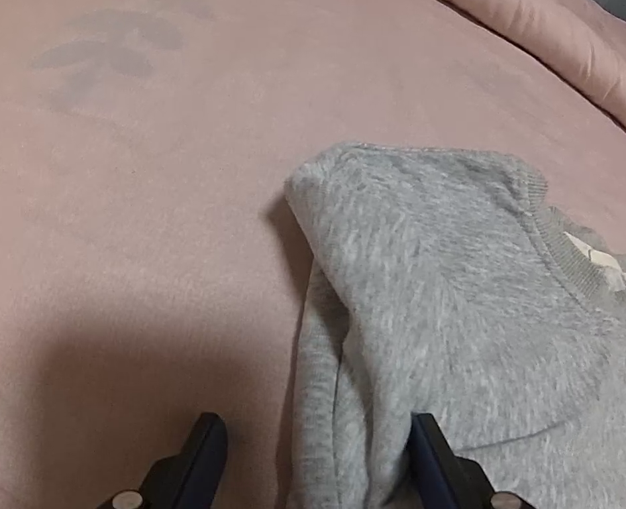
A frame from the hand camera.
How far away from the viewer does pixel 248,274 sit (millimetres)? Just the number. 140
Point to the fuzzy grey knit sweater, then give the depth in millimetres. 506,352, 154 millimeters
Quick one: depth of pixel 139,59 (millimetres)? Just the number. 189
how far away is the pink bed sheet located at 54,253 from the camera in this shot
Report lengths in millimetres. Just the number. 123
